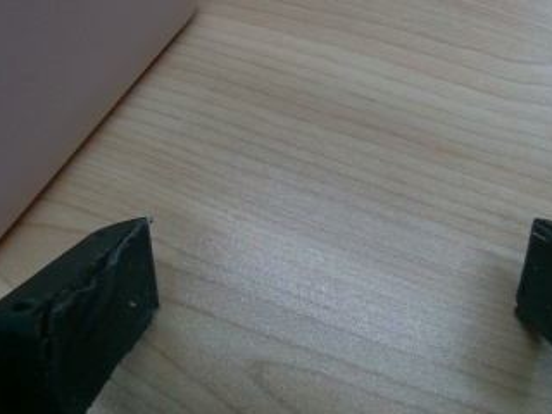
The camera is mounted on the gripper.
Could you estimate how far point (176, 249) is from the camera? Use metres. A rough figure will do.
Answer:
0.10 metres
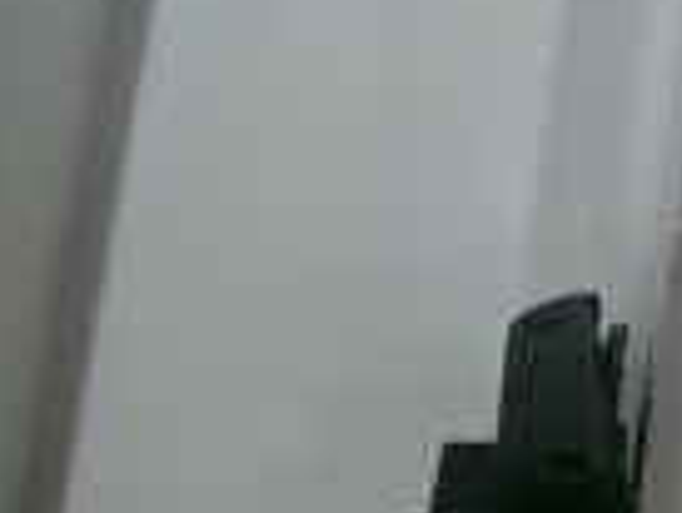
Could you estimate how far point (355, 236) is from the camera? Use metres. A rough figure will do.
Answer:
0.16 metres
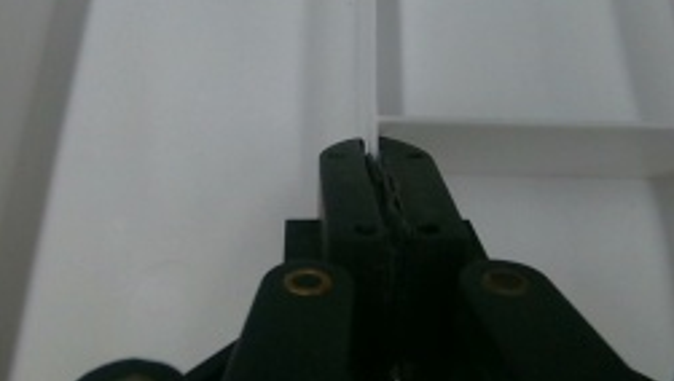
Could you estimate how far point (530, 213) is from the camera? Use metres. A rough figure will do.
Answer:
0.17 metres
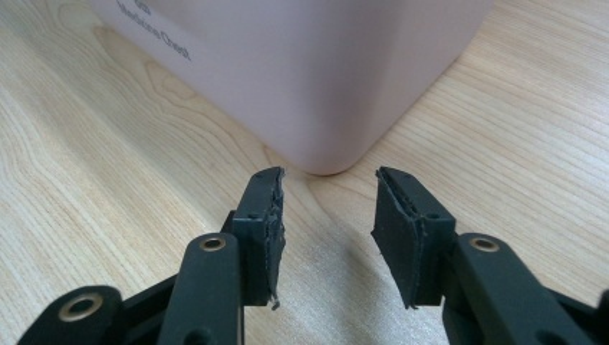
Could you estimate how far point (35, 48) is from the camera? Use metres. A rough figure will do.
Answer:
0.20 metres
